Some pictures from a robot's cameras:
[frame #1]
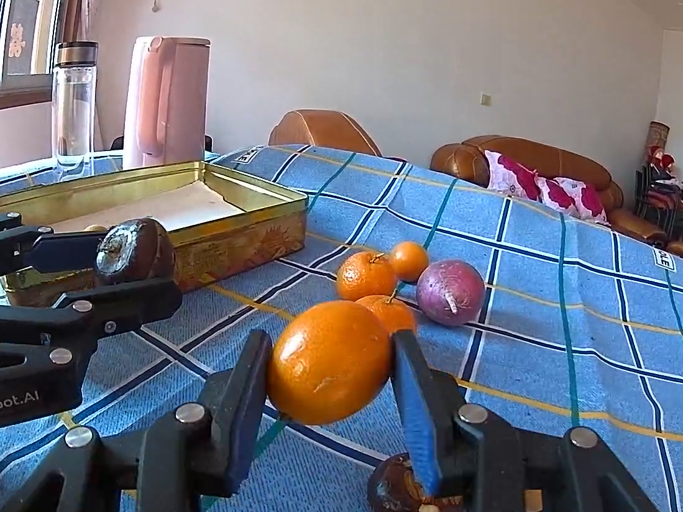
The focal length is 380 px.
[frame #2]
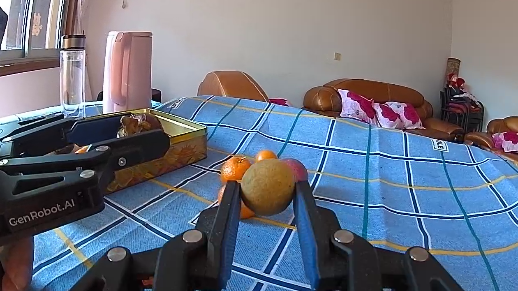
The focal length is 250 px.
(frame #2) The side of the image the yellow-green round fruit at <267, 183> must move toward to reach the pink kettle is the left.
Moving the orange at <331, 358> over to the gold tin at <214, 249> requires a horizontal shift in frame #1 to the left.
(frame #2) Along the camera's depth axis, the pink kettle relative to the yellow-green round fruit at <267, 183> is farther.
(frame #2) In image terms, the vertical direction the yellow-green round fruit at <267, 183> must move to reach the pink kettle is up.
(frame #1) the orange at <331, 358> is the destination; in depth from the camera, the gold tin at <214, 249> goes closer
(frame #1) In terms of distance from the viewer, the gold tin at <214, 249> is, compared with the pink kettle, closer.
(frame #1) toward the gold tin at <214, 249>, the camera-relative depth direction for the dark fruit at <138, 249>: farther
